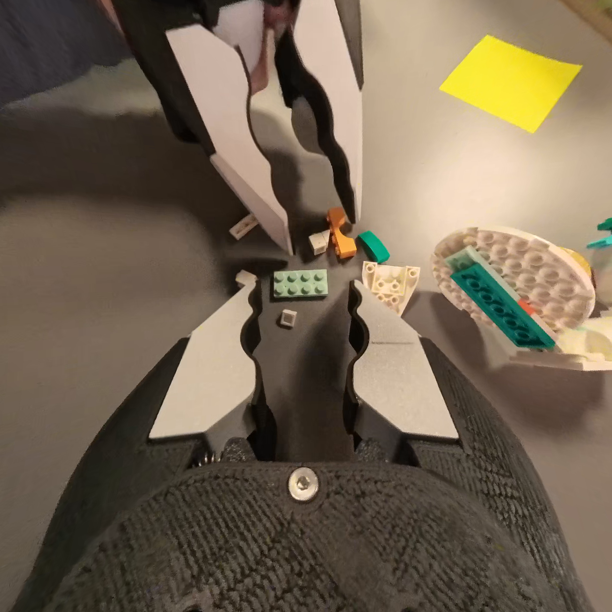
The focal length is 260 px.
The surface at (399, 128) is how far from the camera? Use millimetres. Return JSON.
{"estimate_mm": 191}

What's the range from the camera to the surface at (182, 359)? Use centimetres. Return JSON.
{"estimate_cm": 8.4}

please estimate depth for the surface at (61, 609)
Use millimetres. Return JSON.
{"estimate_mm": 37}

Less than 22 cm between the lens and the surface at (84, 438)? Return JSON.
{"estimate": true}

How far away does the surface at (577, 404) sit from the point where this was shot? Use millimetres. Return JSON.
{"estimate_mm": 133}

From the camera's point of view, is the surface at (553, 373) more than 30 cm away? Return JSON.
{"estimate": false}

